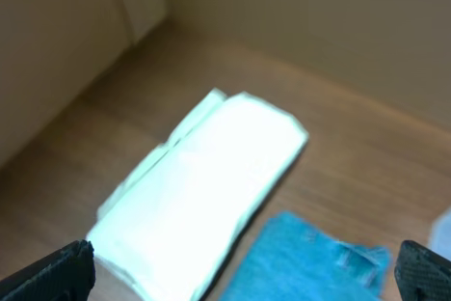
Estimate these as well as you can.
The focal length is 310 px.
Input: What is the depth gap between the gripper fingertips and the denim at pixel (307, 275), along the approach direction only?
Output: about 204 mm
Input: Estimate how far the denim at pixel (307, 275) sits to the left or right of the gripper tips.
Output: right 74 mm
